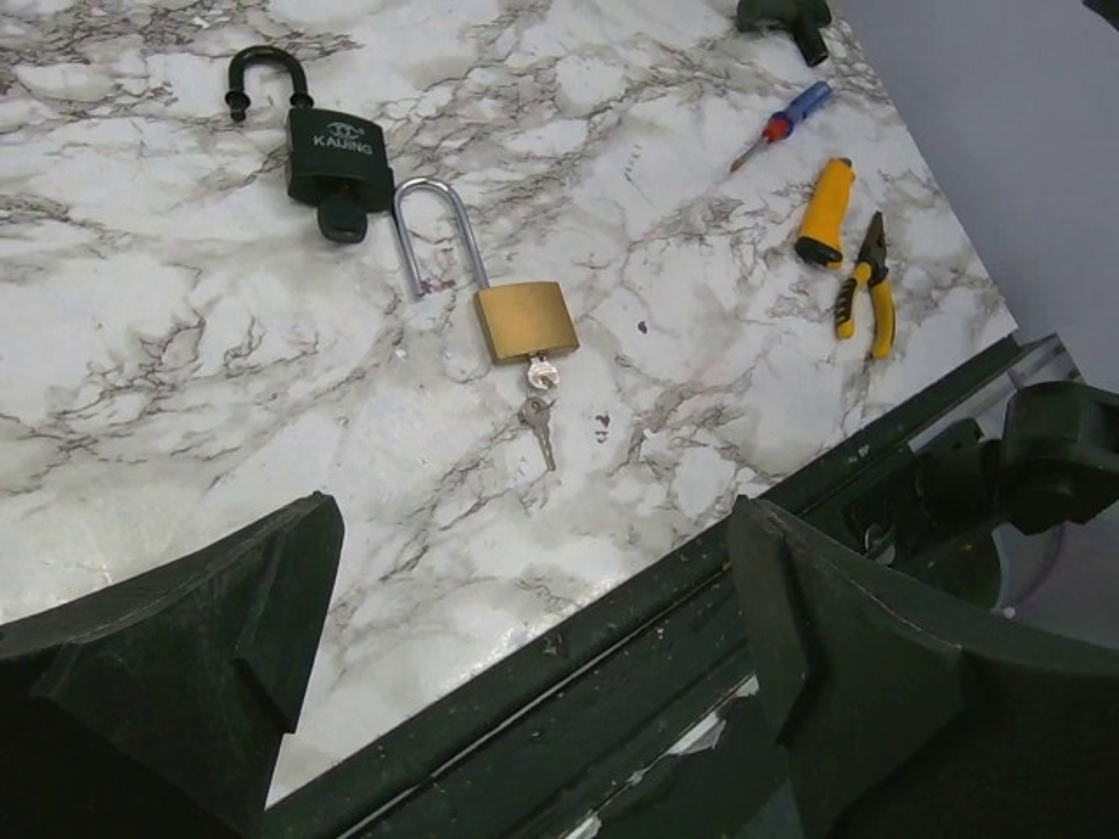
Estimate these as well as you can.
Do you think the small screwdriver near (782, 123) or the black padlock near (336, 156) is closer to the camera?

The black padlock.

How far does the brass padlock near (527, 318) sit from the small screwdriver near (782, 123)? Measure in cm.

33.1 cm.

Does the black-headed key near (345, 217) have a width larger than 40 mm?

No.

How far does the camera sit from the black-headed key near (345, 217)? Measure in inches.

14.6 in.

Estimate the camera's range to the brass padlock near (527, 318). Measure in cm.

41.4 cm.

